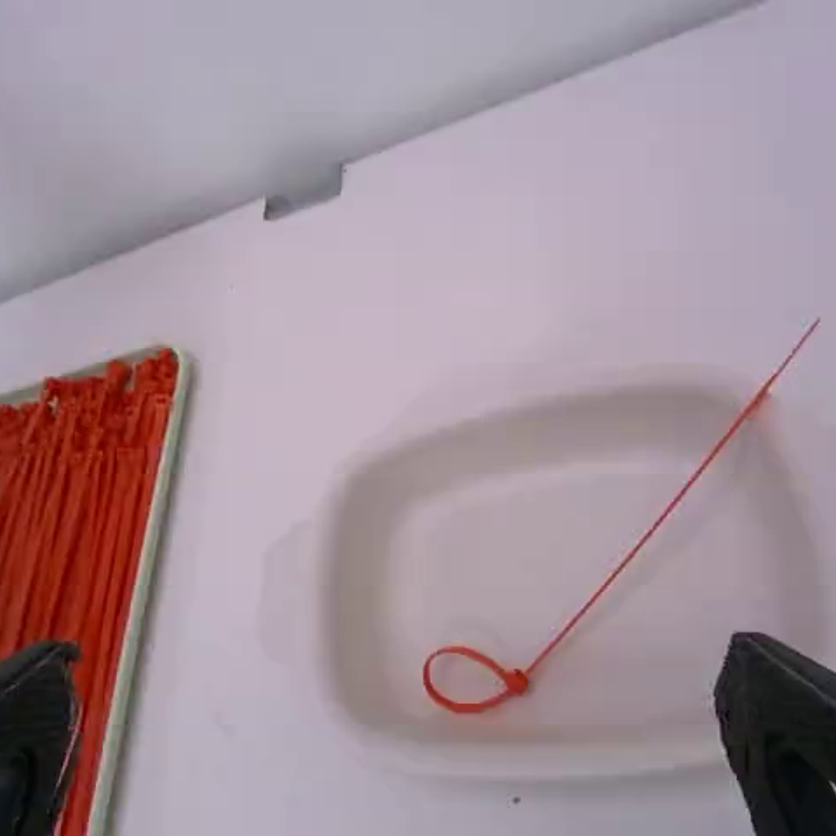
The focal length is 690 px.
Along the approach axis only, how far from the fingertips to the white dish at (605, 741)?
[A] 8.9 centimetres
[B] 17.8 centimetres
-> A
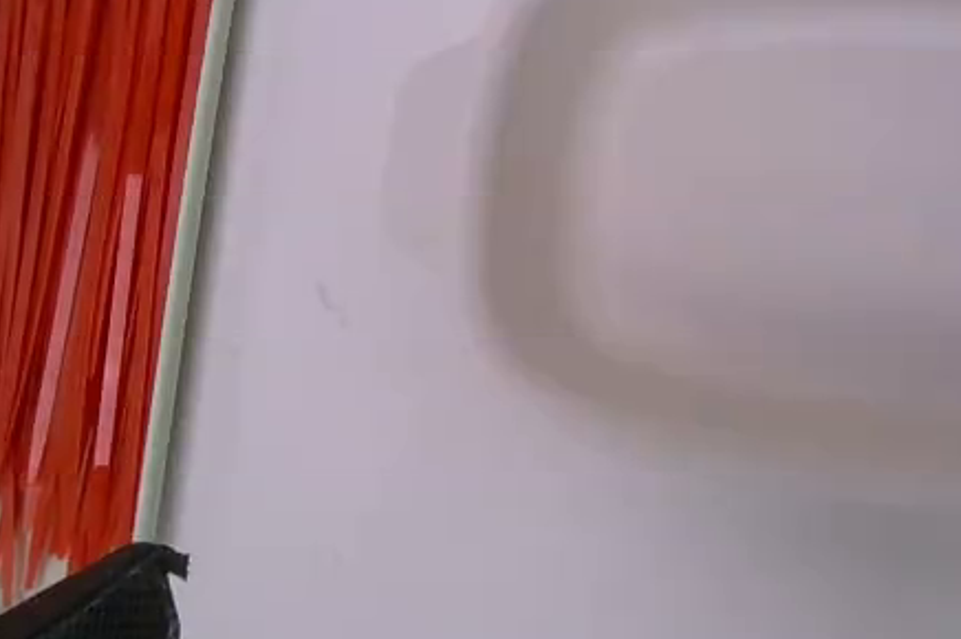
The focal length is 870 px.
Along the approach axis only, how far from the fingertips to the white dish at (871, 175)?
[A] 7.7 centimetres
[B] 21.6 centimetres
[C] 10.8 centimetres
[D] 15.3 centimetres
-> D
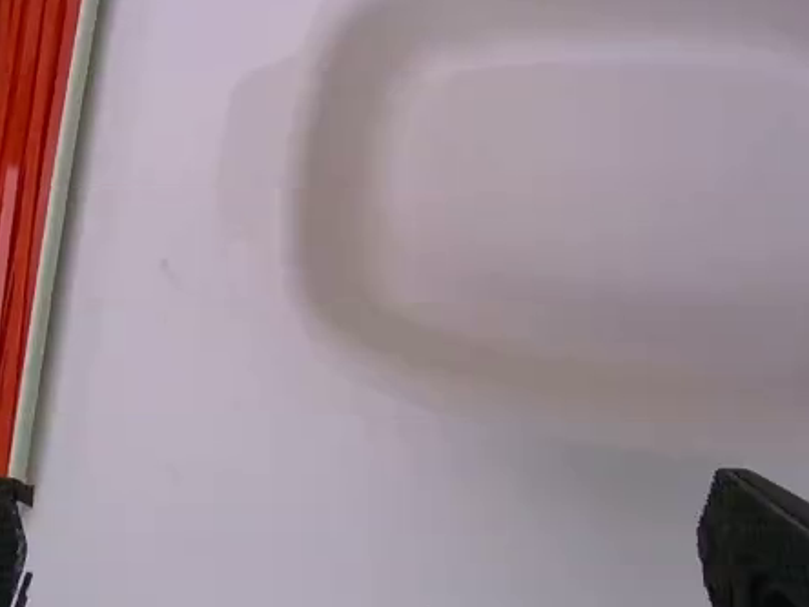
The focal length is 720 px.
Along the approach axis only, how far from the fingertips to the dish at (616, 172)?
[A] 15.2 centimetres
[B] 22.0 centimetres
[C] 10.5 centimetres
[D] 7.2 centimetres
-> A
